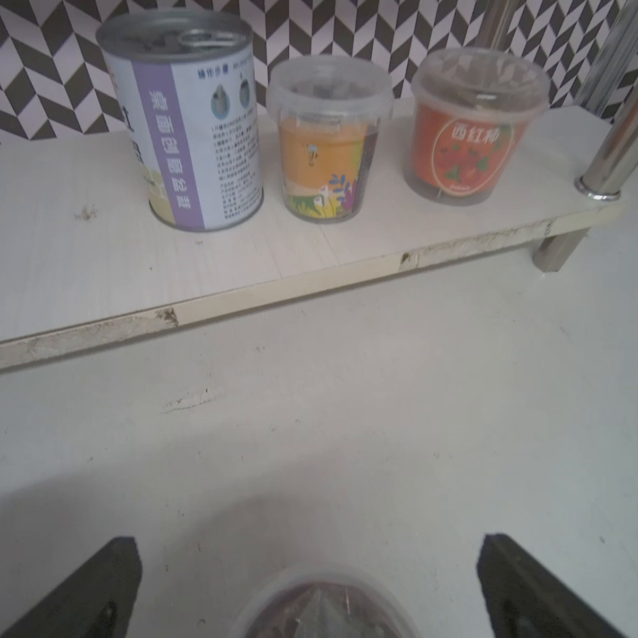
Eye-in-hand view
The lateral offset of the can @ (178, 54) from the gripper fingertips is 5cm left.
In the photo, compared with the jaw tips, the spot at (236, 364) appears higher.
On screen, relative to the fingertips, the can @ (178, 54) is higher.
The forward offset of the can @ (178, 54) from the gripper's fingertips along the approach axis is 13cm.
